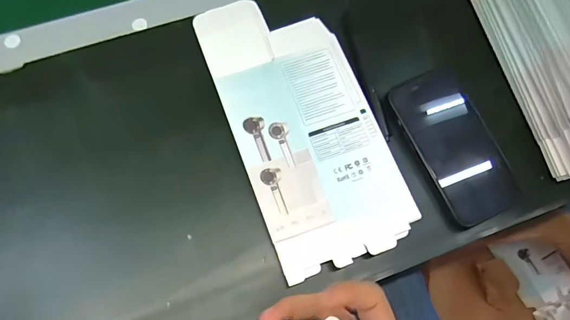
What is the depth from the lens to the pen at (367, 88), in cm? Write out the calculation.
Edges: (341, 15), (388, 142)
Physical size across the line of sight ≈ 13.1 cm
Size in pixels = √((388 − 341)² + (142 − 15)²) = 135 px
Focal length ≈ 380 px
Distance = focal length × physical size ÷ size in pixels = 380 × 13.1 ÷ 135 = 36.9 cm
